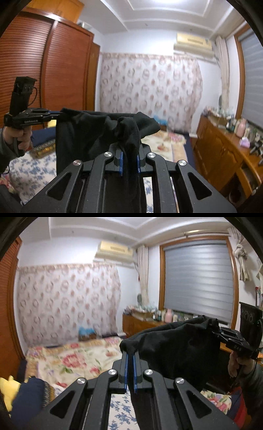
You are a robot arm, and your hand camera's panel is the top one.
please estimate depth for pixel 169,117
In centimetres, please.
roughly 195.3 centimetres
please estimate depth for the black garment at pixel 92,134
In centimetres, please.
roughly 15.2 centimetres
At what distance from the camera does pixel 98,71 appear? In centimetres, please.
roughly 232.0 centimetres
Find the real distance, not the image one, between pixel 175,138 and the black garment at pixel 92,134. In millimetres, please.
roughly 1343 millimetres
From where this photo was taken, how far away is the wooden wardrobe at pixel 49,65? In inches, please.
roughly 29.8 inches
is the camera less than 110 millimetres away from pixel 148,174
yes
